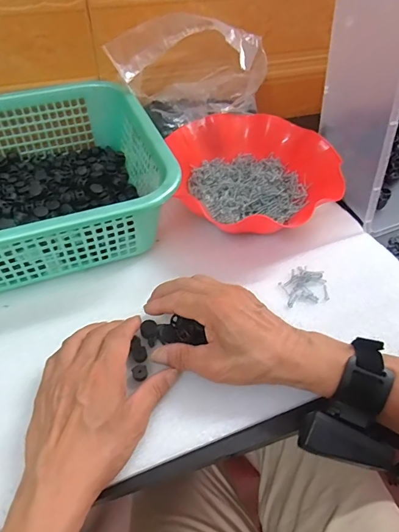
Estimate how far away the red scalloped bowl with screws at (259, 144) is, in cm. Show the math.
Endpoints: (176, 191), (345, 191)
Actual size ≈ 22.2 cm
Size in the image = 345 − 176 = 169 px
Focal length ≈ 390 px
Distance from the camera = focal length × actual size / size in the image = 390 × 22.2 / 169 = 51.2 cm
